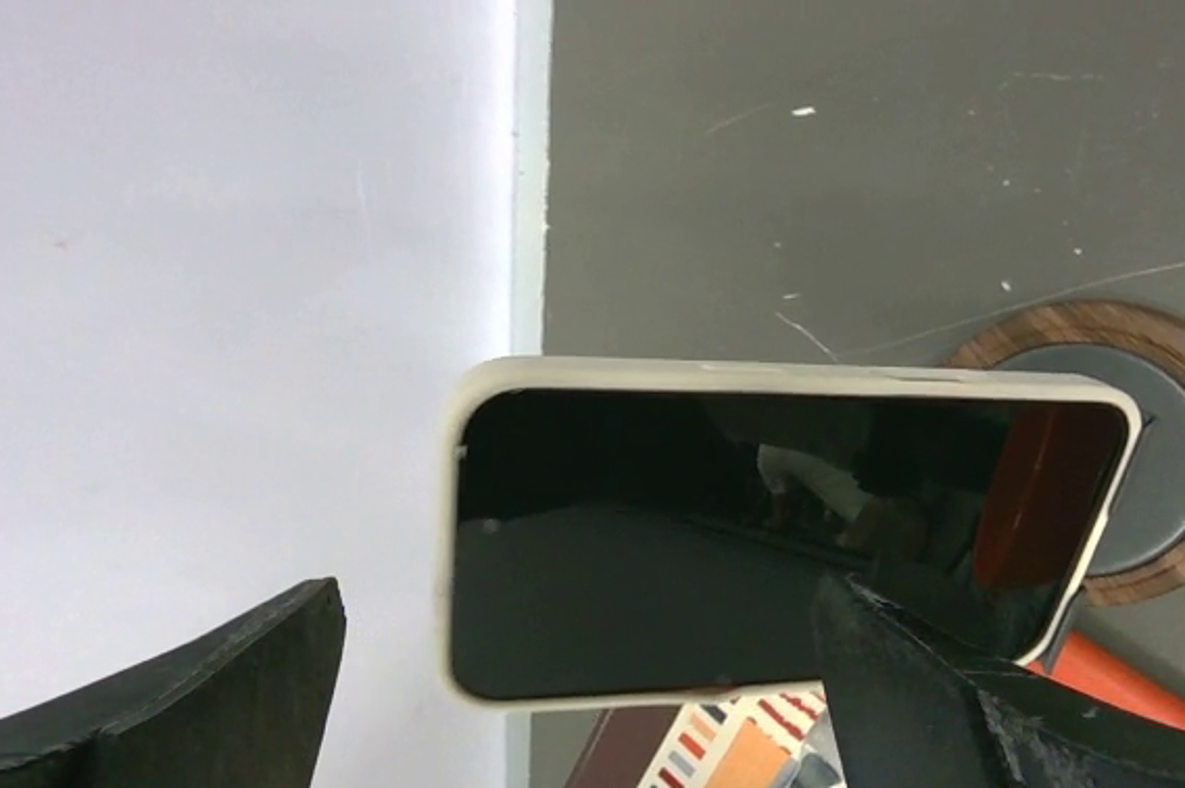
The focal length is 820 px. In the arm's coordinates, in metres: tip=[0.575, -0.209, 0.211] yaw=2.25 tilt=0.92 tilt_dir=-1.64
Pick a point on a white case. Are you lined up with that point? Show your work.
White case: at (789, 540)
Going straight down, the gripper lands at: (625, 579)
Offset right in the picture ~ 0.017 m
Offset up in the picture ~ 0.004 m
Picture right, in the arm's axes = (cos(yaw), sin(yaw)) = (cos(2.25), sin(2.25)) = (-0.628, 0.778)
Picture up, in the arm's axes = (-sin(yaw), cos(yaw)) = (-0.778, -0.628)
Move = offset right * picture right + offset up * picture up = 0.017 * (-0.628, 0.778) + 0.004 * (-0.778, -0.628) = (-0.014, 0.011) m
Target = tip + move = (0.575, -0.209) + (-0.014, 0.011) = (0.561, -0.198) m
Distance to move = sqrt((-0.014)**2 + 0.011**2) = 0.018 m
Lined up (within 0.02 m)? 0.018 < 0.02, so yes
